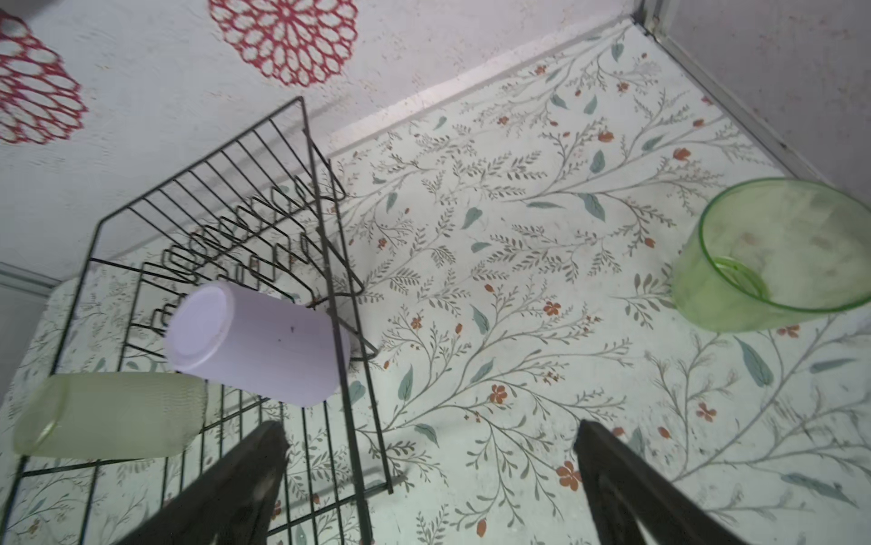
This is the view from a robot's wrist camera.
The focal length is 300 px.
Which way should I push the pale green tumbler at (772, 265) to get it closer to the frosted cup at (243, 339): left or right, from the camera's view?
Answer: Left
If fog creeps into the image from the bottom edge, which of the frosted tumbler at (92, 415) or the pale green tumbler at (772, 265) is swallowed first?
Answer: The frosted tumbler
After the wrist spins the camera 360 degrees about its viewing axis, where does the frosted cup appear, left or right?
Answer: Left
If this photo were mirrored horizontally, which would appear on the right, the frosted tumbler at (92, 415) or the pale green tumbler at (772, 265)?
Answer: The frosted tumbler
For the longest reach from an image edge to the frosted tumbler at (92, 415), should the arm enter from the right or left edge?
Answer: Right
